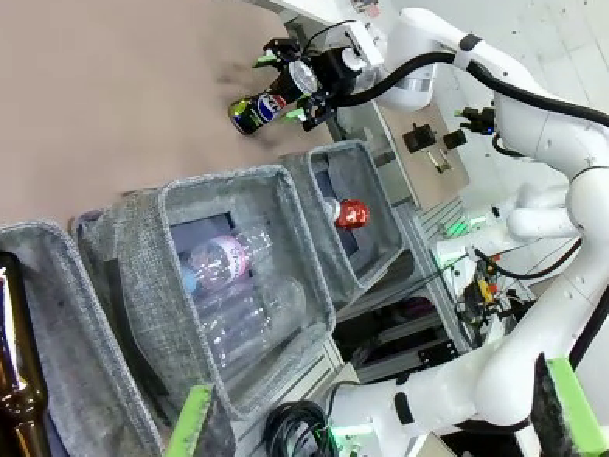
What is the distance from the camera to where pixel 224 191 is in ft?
2.189

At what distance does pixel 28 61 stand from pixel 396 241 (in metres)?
0.727

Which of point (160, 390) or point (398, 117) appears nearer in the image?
point (160, 390)

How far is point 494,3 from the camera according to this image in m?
3.197

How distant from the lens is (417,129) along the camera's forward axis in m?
2.165

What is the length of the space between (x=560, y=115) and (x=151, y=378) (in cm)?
62.2

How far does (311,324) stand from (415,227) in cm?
139.8

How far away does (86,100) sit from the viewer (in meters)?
0.578

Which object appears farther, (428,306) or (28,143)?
(428,306)

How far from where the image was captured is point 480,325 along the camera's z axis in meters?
2.205

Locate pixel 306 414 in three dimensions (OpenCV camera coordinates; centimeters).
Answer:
(0.0, 31.1, 91.3)

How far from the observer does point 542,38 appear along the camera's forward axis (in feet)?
10.294

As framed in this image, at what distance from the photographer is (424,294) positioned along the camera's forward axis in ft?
6.788

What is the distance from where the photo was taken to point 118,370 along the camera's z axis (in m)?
0.410

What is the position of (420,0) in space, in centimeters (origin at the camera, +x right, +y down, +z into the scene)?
(71.8, -146.5, 336.7)

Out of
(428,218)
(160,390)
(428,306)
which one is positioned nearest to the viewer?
(160,390)

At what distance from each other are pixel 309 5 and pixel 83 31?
89.6 cm
